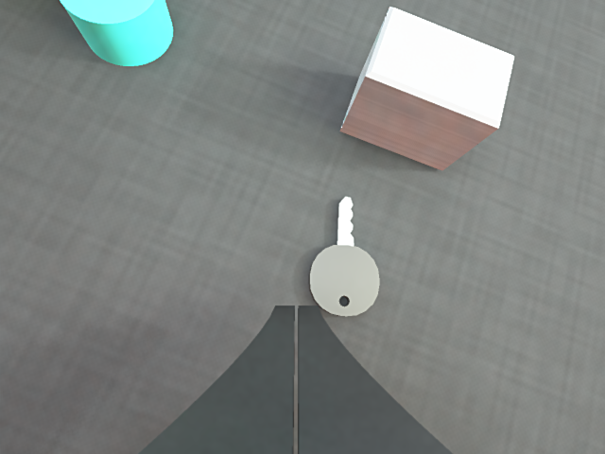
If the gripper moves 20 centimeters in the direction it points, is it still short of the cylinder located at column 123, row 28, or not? nope
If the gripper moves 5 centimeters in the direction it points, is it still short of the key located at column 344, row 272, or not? nope
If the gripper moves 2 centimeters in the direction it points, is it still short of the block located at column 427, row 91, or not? yep
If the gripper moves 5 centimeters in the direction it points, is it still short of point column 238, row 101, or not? yep
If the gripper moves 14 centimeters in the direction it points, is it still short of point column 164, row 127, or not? nope
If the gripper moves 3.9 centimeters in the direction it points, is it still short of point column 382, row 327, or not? nope
